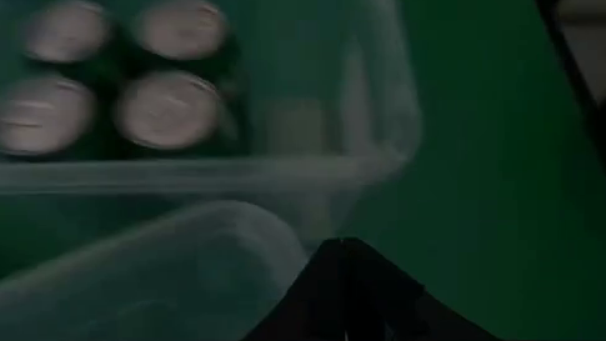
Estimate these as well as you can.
| lens-to-point at x=505, y=148 distance (cm) | 36.4 |
| the point at x=36, y=171 depth (from camera) (cm) | 17.9 |
| camera depth of the point at x=455, y=153 (cm) | 36.2 |
| depth excess of the point at x=278, y=84 over the point at x=571, y=256 (cm) | 7.1 |
